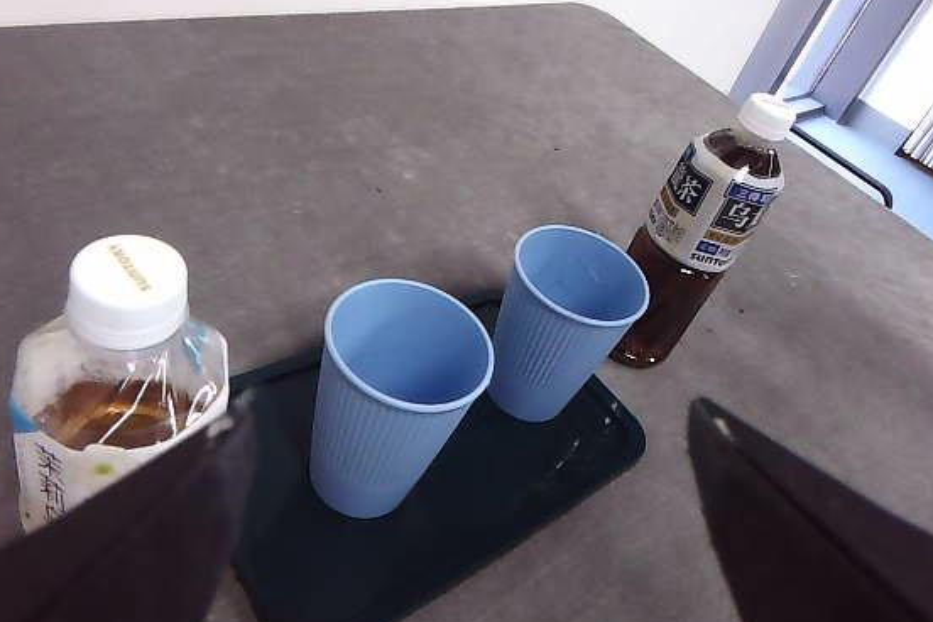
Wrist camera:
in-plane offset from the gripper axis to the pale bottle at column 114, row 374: 10.3 cm to the left, then 4.1 cm down
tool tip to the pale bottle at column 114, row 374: 14.1 cm
